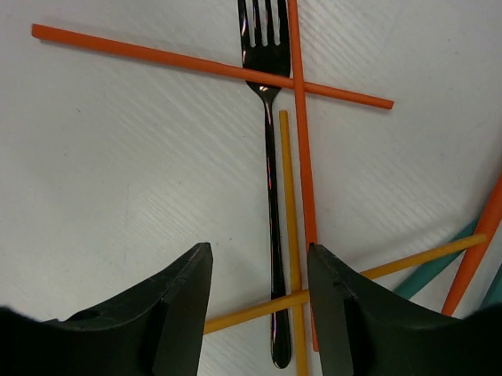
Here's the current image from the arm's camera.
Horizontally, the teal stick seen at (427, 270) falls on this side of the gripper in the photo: right
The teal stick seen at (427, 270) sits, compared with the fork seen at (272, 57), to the right in the photo.
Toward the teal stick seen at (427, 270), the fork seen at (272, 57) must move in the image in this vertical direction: down.
